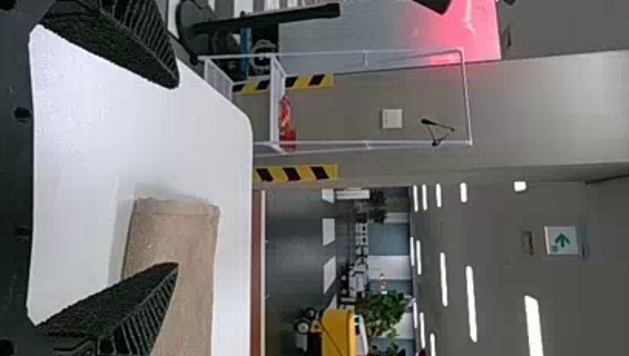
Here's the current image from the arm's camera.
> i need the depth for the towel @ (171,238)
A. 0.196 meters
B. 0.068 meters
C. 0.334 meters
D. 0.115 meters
C.
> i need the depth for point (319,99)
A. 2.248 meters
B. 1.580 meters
A.
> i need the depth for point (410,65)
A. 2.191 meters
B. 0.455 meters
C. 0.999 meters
A.
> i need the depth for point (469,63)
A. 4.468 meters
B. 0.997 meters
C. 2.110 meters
C.
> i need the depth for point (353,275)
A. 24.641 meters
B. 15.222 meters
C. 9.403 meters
C.
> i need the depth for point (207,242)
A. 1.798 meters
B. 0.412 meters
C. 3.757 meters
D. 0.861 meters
B.
